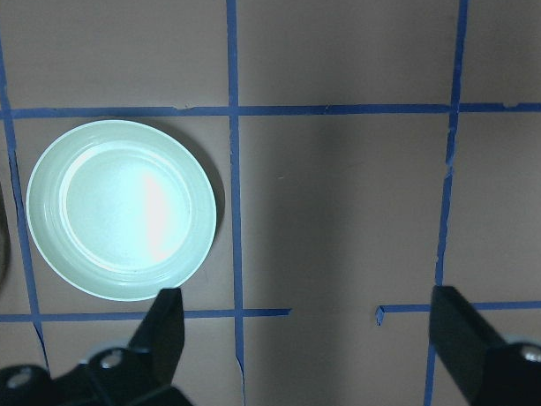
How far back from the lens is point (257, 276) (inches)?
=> 19 in, roughly.
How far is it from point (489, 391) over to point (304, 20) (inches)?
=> 16 in or so.
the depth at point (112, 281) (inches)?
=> It's about 18 in away.
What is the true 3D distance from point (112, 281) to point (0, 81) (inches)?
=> Just about 9 in.
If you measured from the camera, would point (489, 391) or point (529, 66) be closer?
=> It looks like point (489, 391) is nearer.
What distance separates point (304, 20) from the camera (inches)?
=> It's roughly 16 in from the lens.
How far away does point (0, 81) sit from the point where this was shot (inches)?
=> Roughly 17 in from the viewpoint.
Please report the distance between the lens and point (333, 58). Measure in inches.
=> 17 in or so.
